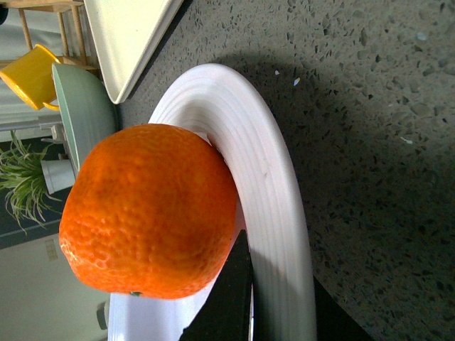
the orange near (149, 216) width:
6.0 centimetres.
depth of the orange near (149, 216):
8.8 centimetres.
